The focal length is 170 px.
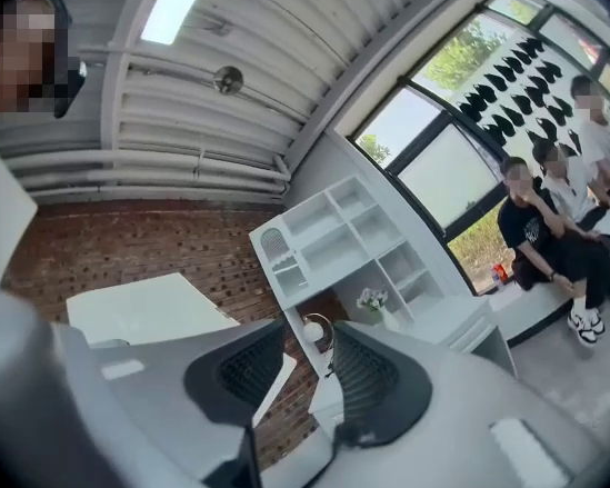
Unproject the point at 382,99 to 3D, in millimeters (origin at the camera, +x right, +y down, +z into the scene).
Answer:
(859, -1611, 1399)

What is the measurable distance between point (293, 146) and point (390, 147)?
110.6 centimetres

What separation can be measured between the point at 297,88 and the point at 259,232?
4.747 ft

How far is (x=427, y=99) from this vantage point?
1098 mm

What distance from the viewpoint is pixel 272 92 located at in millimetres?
1226

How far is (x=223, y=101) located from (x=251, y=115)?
30.4 cm

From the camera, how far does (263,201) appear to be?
2.004 m

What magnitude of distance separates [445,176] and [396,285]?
1111mm

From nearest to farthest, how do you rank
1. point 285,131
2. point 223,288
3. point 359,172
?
point 223,288 < point 359,172 < point 285,131

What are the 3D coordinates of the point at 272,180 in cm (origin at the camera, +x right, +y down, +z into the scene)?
(-38.0, -74.1, 187.0)

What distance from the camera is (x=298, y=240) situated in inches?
56.70

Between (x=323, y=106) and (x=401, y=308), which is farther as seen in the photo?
(x=323, y=106)

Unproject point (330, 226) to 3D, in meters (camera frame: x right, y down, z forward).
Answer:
(0.215, -0.150, 1.391)

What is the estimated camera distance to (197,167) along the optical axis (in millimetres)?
1187

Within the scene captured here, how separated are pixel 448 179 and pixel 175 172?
2.379 metres

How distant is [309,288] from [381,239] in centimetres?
71.6

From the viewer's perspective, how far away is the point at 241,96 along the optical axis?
113.9cm

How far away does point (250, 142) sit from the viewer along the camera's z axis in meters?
1.585

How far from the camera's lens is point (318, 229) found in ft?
4.689

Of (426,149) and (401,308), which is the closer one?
(401,308)

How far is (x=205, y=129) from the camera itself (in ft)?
3.990

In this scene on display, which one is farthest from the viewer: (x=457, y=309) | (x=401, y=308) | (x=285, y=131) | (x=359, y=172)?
(x=285, y=131)

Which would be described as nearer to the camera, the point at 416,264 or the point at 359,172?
the point at 416,264
